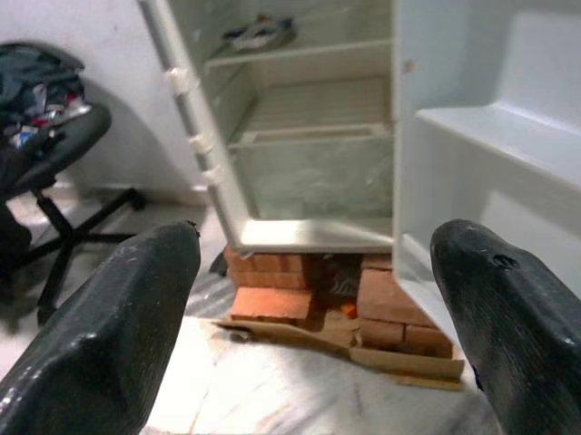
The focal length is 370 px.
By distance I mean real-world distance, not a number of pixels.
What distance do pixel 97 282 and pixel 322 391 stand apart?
0.883m

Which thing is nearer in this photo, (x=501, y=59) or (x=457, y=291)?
(x=457, y=291)

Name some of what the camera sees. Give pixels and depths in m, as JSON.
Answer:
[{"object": "moulded white door shelves", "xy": [495, 136], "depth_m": 0.405}]

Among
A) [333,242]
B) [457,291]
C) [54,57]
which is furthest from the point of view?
[54,57]

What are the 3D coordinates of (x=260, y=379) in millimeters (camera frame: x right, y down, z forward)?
(-83, 393, 891)

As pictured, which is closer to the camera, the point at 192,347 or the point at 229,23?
the point at 229,23

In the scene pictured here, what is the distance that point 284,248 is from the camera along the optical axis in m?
0.882

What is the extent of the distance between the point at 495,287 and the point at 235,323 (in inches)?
37.12

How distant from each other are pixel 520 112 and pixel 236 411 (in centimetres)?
81.1

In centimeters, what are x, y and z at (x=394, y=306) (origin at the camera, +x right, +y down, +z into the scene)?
(21.2, 19.0, 78.0)

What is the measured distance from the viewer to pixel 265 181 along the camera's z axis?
0.877 m

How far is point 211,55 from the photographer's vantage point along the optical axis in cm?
73.2

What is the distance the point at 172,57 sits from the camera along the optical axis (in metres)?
0.633

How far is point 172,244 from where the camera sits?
3.17 inches

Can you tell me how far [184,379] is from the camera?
92.5 centimetres

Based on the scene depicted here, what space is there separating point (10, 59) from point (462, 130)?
1.216m

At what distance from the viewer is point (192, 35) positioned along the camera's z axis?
2.223 ft

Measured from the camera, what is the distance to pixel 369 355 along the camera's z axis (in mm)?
847
